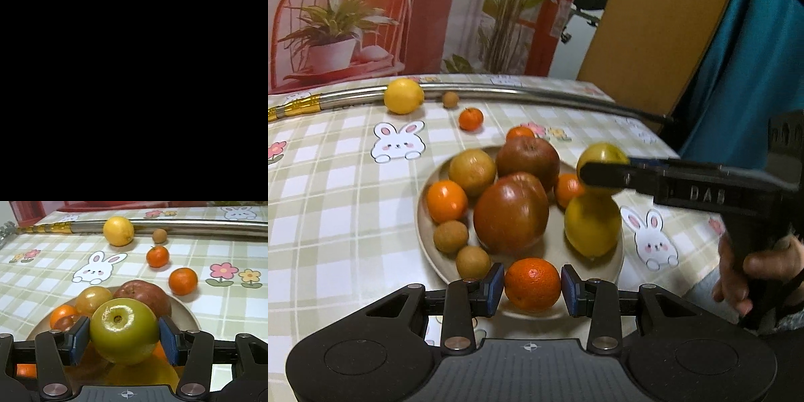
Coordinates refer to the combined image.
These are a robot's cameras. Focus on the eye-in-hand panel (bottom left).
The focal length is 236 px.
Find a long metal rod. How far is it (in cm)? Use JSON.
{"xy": [245, 229], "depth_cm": 35.0}
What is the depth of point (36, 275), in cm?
42.5
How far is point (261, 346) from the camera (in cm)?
8.1
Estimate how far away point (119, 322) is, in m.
0.13
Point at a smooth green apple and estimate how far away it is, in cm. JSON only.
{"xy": [124, 330], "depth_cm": 12.7}
